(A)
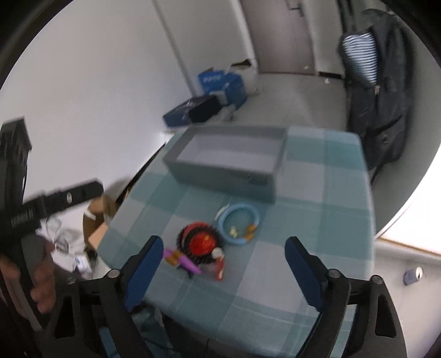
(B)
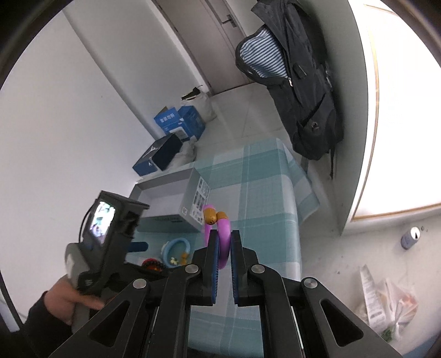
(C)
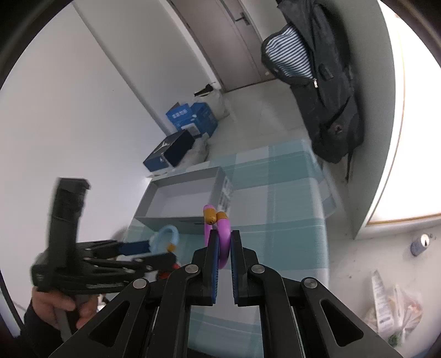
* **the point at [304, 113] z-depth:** 0.38 meters
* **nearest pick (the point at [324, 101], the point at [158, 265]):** The point at [158, 265]
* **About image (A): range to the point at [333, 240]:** 0.17 meters
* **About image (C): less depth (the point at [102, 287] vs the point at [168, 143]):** The point at [102, 287]
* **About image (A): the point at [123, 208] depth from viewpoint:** 0.31 meters
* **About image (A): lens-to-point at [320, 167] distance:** 0.24 meters
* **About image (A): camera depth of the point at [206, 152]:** 0.34 meters
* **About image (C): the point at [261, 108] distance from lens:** 1.43 meters
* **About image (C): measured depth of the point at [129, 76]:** 1.00 meters
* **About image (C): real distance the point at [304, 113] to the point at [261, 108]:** 1.20 meters
